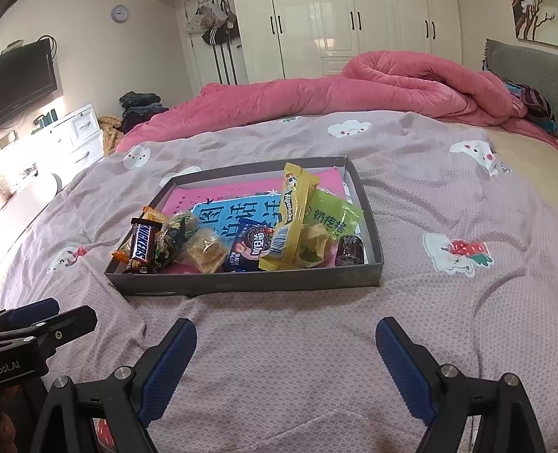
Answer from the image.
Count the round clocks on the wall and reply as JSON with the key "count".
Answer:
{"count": 1}
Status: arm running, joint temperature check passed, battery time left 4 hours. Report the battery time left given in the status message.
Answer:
4 hours
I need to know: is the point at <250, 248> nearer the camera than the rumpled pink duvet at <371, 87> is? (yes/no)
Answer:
Yes
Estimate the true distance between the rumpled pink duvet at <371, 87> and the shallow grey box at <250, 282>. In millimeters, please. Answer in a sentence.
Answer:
Measured in 3D, the distance from the rumpled pink duvet at <371, 87> to the shallow grey box at <250, 282> is 758 mm.
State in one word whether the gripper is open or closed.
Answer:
Open
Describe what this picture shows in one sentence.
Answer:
A shallow grey box of packaged snacks sits on a grey patterned blanket on a bed, with black gripper parts in the foreground and a pink duvet and white cabinets behind.
